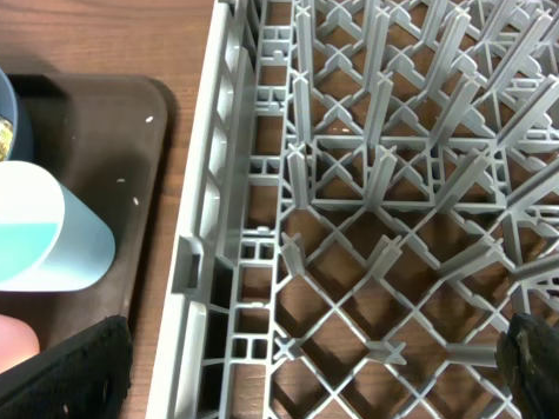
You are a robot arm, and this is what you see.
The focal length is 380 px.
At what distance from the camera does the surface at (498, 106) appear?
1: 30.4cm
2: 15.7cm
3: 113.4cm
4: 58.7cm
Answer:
1: 30.4cm
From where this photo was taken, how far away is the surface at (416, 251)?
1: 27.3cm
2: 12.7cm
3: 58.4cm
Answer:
1: 27.3cm
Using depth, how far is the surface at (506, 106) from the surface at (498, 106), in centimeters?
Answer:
0.8cm
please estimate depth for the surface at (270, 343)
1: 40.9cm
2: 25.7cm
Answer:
2: 25.7cm
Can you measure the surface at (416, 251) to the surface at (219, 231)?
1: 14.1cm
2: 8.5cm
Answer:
1: 14.1cm
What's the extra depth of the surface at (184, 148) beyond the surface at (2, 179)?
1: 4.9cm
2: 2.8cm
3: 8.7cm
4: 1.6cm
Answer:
3: 8.7cm
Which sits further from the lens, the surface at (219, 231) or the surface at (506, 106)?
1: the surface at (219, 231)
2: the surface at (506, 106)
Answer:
2: the surface at (506, 106)
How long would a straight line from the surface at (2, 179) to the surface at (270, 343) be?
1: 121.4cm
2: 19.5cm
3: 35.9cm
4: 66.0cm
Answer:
2: 19.5cm
